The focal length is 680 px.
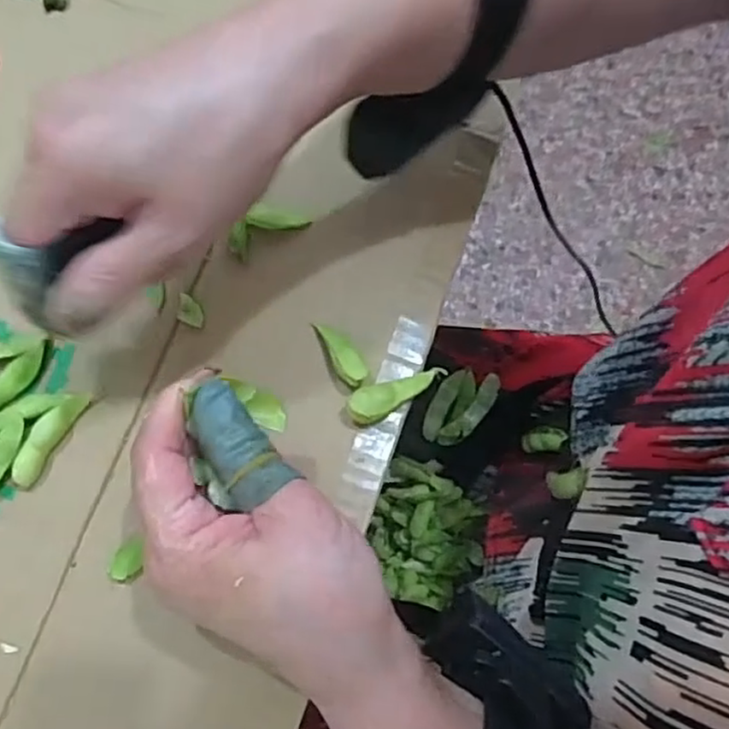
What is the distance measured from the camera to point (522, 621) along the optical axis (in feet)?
1.355

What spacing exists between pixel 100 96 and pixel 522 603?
359 mm

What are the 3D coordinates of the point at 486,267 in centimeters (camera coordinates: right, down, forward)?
(18.9, -14.5, 116.0)

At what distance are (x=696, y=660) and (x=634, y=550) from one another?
7.7 centimetres

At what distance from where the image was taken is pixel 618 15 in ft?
0.953

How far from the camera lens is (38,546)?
27.8 centimetres

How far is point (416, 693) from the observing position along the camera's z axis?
23.2 cm

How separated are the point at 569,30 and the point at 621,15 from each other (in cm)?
2.0

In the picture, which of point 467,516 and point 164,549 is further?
point 467,516

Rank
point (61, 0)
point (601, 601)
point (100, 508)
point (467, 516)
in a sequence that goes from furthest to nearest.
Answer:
point (467, 516)
point (61, 0)
point (601, 601)
point (100, 508)

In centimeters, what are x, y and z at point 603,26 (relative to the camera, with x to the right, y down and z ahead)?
(8.9, -12.6, 29.3)

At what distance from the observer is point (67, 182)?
223mm

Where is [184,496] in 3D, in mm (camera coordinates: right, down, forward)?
(-64, 47, 229)

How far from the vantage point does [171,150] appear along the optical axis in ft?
0.721

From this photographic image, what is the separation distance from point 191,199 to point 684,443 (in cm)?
21.2

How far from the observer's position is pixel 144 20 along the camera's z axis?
14.87 inches

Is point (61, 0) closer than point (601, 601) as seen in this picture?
No

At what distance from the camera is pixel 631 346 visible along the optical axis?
1.259 ft

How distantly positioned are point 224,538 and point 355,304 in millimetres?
150

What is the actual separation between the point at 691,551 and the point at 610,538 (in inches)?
2.99

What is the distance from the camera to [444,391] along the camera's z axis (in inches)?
20.88

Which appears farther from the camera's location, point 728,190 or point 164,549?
point 728,190

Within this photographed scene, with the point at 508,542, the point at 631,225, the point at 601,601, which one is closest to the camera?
the point at 601,601
